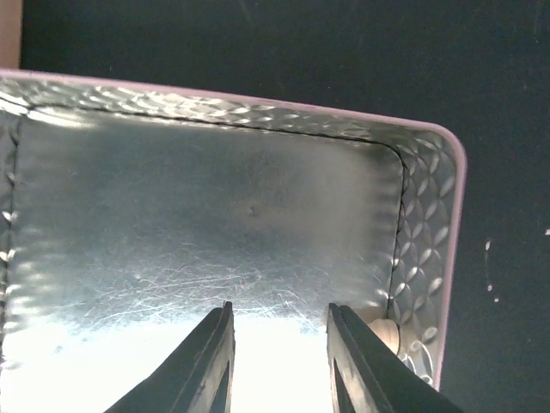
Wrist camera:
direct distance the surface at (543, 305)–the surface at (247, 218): 0.15 meters
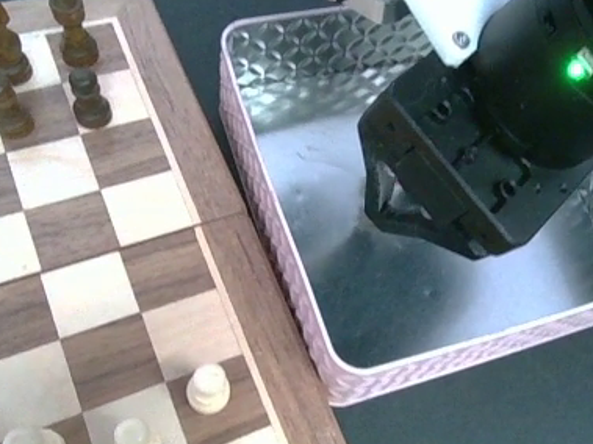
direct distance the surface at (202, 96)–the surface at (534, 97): 0.19 meters
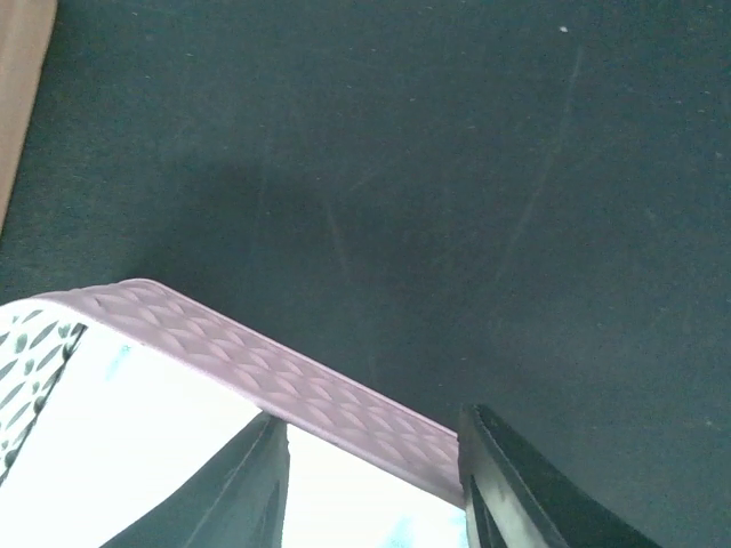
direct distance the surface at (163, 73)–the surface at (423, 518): 0.15 meters
